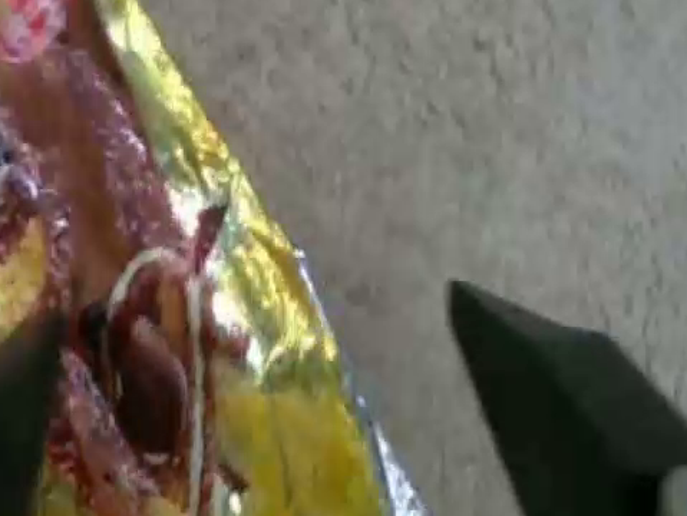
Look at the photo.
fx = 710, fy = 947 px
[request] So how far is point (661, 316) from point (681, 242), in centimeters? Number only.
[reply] 1.5
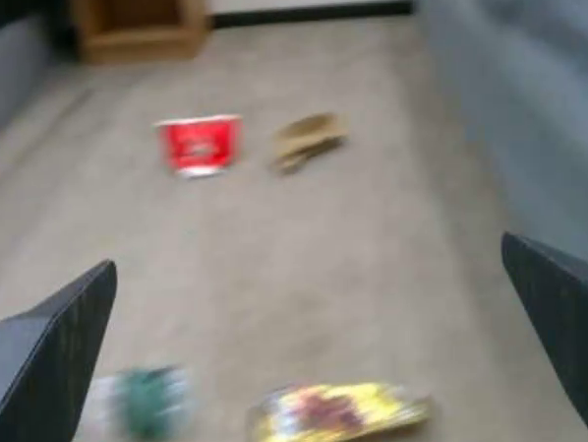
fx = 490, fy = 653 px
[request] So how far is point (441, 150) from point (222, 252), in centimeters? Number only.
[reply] 51.8
